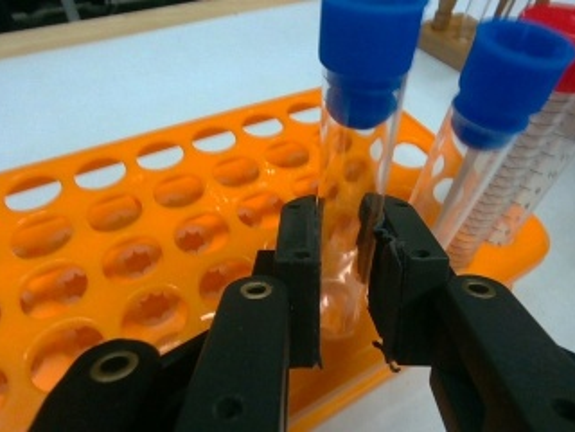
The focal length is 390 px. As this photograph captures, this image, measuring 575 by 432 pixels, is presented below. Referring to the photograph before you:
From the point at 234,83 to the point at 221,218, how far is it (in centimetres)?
18.0

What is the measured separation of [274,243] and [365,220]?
57 millimetres

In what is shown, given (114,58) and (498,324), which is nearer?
(498,324)

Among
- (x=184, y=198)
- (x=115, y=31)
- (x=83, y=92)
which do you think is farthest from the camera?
(x=115, y=31)

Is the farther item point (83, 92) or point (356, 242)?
point (83, 92)

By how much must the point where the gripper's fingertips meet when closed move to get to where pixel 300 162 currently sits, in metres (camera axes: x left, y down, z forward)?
(0.010, -0.030, 0.048)

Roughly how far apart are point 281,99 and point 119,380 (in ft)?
0.494

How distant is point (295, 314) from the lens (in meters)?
0.079

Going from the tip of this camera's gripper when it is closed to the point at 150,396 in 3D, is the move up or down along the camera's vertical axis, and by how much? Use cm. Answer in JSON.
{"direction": "down", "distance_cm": 1.8}

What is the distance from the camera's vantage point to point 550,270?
0.596 feet

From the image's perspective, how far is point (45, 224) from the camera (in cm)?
13.5

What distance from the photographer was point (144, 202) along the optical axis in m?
0.139

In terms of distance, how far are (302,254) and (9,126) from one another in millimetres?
247

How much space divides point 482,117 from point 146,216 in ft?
0.362

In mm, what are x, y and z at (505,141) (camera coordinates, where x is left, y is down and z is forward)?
(-36, -12, 62)

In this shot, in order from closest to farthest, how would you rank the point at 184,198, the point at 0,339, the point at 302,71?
the point at 0,339 < the point at 184,198 < the point at 302,71

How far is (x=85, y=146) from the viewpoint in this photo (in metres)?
0.234

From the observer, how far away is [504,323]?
0.200 ft

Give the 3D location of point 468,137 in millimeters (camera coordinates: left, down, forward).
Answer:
(-30, -13, 63)

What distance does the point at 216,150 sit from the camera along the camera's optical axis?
0.173 metres

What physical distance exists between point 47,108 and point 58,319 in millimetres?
200

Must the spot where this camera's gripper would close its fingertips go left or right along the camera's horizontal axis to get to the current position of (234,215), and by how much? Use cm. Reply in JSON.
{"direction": "left", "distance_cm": 3.4}

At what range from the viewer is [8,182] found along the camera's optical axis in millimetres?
144

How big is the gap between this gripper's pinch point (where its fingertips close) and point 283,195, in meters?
0.038

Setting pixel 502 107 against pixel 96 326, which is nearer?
pixel 502 107

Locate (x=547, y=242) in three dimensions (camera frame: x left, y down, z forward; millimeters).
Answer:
(-92, 9, 133)

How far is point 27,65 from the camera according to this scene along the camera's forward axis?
0.963ft
